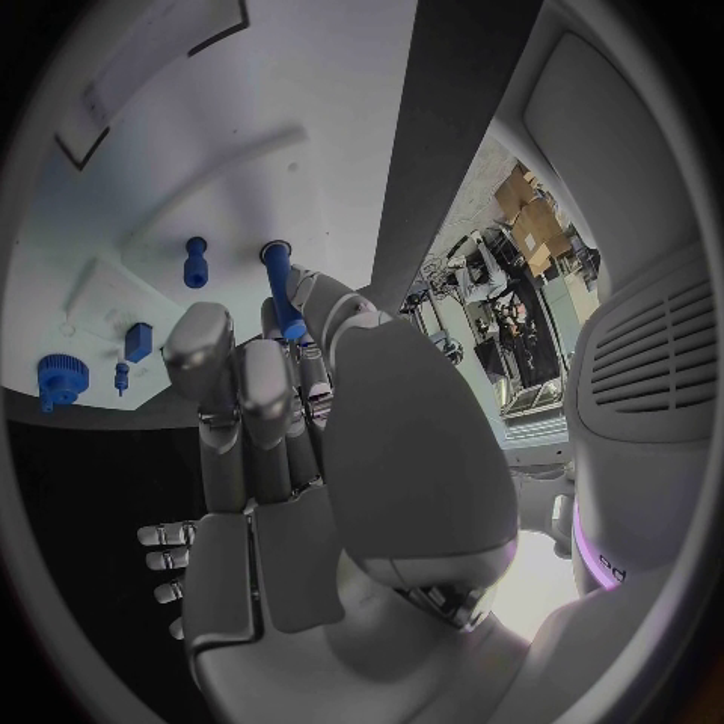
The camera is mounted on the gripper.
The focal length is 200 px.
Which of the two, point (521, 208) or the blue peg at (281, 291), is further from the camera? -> Point (521, 208)
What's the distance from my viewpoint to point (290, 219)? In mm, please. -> 108 mm
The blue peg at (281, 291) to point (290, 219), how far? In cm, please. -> 3.7 cm
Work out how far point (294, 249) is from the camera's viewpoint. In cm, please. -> 13.1 cm
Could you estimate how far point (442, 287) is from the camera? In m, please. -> 2.699 m
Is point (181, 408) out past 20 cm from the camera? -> Yep
